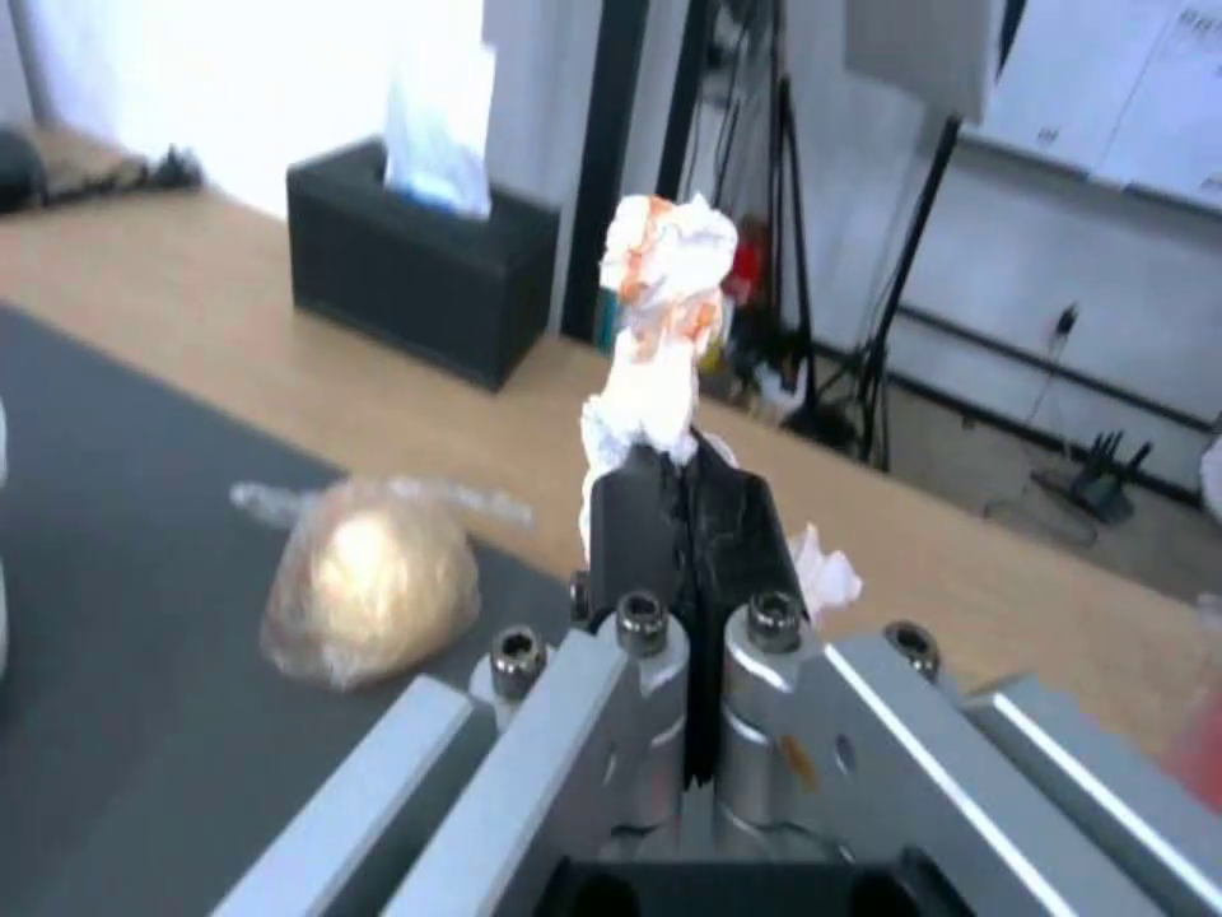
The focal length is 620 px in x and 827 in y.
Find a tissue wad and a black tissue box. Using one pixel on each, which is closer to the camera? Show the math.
Tissue wad: at (376, 590), depth ≈ 31.2 cm
Black tissue box: at (434, 282), depth ≈ 50.7 cm
Compare the depths: 31.2 < 50.7
Closer to the camera: tissue wad
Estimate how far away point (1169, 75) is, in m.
1.961
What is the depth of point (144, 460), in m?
0.399
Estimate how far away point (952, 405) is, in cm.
262.1
